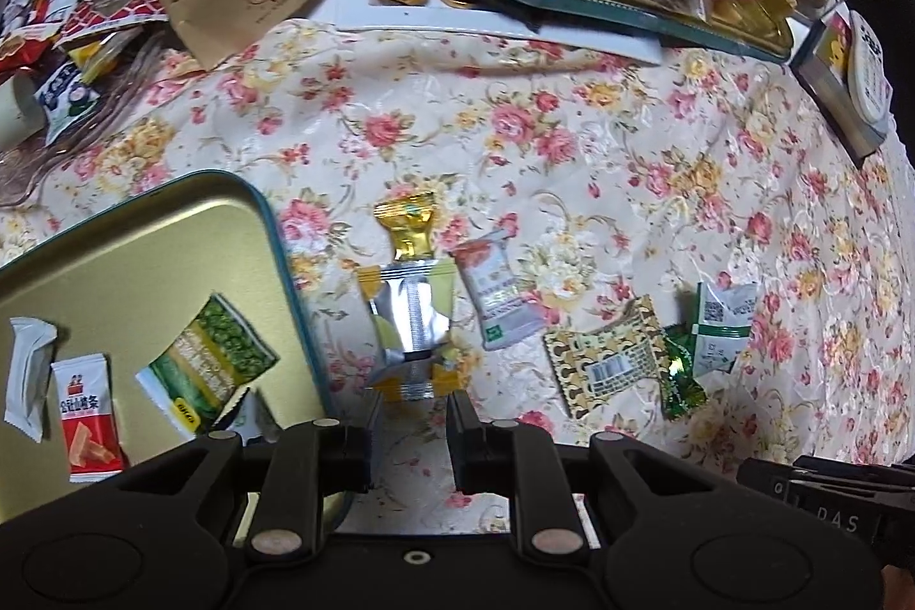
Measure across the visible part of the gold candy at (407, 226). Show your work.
Actual size ≈ 3.7 cm
Edges: (402, 196), (414, 261)
Size in pixels = sqrt((414 - 402)^2 + (261 - 196)^2) = 66 px
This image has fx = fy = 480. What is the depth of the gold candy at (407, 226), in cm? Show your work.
Distance = focal length * actual size / size in pixels = 480 * 3.7 / 66 = 26.9 cm
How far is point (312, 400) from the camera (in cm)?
24.3
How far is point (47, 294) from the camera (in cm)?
23.7
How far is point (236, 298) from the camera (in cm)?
24.9
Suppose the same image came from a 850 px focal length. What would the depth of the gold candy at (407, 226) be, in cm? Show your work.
Distance = focal length * actual size / size in pixels = 850 * 3.7 / 66 = 47.7 cm
